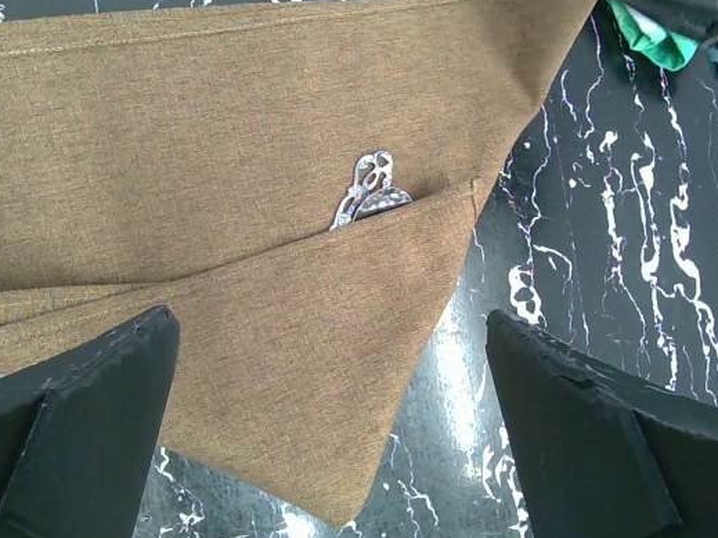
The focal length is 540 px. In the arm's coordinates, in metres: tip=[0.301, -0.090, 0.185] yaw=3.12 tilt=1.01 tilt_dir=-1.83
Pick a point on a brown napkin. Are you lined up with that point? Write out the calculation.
Brown napkin: at (105, 168)
Spot straight below the gripper: (231, 310)
Offset right in the picture: about -0.070 m
Offset up in the picture: about 0.076 m
Picture right, in the arm's axes = (cos(yaw), sin(yaw)) = (cos(3.12), sin(3.12)) = (-1.000, 0.022)
Picture up, in the arm's axes = (-sin(yaw), cos(yaw)) = (-0.022, -1.000)
Move = offset right * picture right + offset up * picture up = -0.070 * (-1.000, 0.022) + 0.076 * (-0.022, -1.000) = (0.068, -0.078) m
Target = tip + move = (0.301, -0.090) + (0.068, -0.078) = (0.369, -0.168) m
Length of the move = sqrt(0.068^2 + (-0.078)^2) = 0.103 m
Lined up (within 0.02 m)? 0.103 >= 0.02, so no
